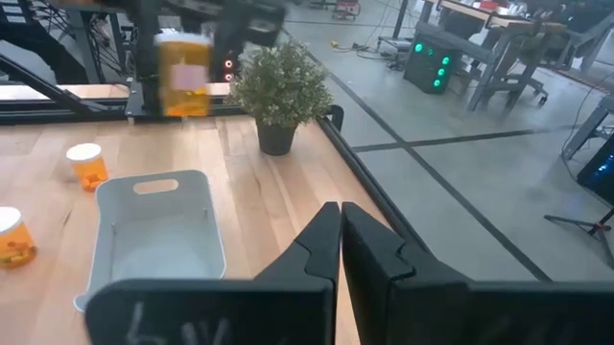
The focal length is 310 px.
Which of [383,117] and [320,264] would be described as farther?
[383,117]

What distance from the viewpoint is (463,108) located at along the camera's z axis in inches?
128.88

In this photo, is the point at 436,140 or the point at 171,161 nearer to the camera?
the point at 171,161

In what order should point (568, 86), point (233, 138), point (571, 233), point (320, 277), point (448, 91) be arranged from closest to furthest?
point (320, 277)
point (233, 138)
point (571, 233)
point (448, 91)
point (568, 86)

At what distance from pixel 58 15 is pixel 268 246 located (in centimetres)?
191.2

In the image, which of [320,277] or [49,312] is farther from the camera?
[49,312]

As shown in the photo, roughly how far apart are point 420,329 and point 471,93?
13.028ft

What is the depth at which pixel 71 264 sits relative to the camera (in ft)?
1.27

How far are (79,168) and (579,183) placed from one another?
3.11 metres

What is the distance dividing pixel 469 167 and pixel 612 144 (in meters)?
0.96

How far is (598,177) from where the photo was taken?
89.90 inches

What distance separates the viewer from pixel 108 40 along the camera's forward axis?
1.95 meters

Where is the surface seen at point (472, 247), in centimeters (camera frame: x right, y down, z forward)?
(92.4, 42.8, 171.8)

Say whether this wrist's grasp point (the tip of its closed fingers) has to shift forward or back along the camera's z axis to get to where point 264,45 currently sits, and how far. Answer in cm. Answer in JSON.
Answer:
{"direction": "forward", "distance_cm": 24.0}

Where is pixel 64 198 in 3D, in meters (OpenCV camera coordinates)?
(-0.370, 0.043, 0.471)

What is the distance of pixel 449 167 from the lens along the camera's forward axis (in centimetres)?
234.5

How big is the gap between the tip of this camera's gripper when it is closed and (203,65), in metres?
0.20

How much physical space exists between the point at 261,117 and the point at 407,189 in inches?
67.21

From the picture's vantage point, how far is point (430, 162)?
235.7 centimetres

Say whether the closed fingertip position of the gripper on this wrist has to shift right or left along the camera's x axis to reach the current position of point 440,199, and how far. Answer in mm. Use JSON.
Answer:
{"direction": "right", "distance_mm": 861}

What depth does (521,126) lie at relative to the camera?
3.12 meters

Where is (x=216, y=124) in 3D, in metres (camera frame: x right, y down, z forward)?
(-0.204, -0.106, 0.704)

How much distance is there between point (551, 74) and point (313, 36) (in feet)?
11.25

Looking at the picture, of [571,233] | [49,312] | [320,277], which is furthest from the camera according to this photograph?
[571,233]

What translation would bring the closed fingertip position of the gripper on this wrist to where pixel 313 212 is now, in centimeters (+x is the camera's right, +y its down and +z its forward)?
(0.1, 5.1, 41.1)

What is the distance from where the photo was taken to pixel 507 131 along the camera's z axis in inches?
117.11

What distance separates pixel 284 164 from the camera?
0.61m
